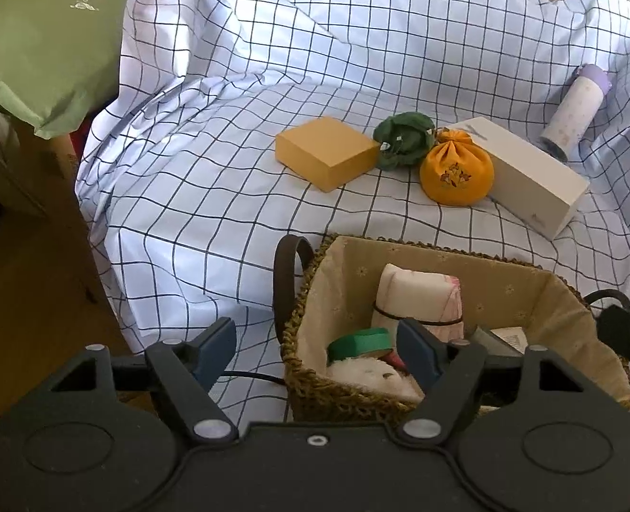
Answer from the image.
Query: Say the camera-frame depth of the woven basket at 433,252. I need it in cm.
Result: ~29.8 centimetres
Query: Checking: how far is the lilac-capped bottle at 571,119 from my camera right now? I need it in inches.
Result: ~16.6 inches
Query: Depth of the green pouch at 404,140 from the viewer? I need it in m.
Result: ~0.371 metres
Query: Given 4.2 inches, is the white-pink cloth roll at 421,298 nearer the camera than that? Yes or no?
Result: no
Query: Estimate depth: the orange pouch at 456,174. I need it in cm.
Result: ~32.9 centimetres
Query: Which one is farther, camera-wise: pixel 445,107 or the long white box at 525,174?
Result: pixel 445,107
